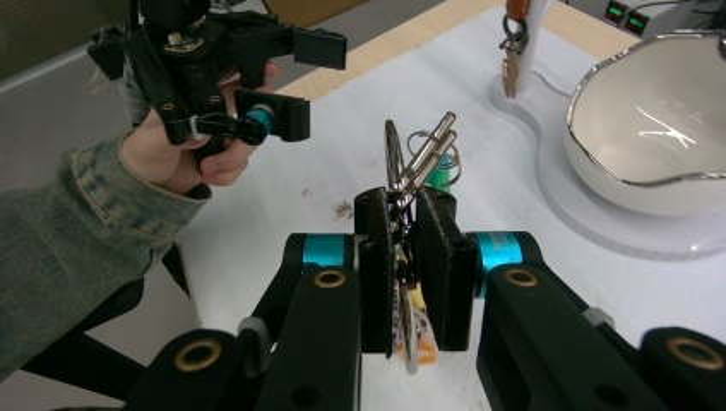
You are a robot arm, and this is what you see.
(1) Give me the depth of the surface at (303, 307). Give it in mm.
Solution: ~61 millimeters
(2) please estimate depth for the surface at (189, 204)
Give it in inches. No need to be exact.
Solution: ~11 inches
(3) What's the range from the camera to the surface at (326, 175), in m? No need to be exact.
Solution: ~0.41 meters
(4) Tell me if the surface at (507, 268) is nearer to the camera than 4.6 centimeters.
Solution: No
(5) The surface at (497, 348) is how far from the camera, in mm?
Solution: ~71 millimeters
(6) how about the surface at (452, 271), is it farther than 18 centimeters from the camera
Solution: No
